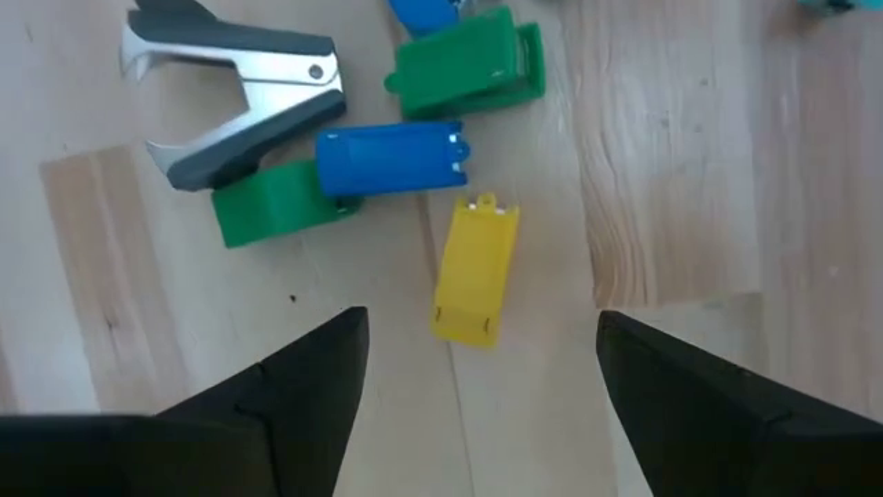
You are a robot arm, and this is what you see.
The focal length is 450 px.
- Would a coin placed midway between the yellow stapler and the black-and-silver staple remover be on the right of the black-and-silver staple remover in the photo?
A) no
B) yes
- B
- A lid slides in horizontally and hides the yellow stapler only after hiding the black-and-silver staple remover. From which side of the image does it enter: left or right?
A) right
B) left
- B
- If the items were listed from top to bottom as they appear in the image, would the yellow stapler come before the black-and-silver staple remover?
A) no
B) yes
- A
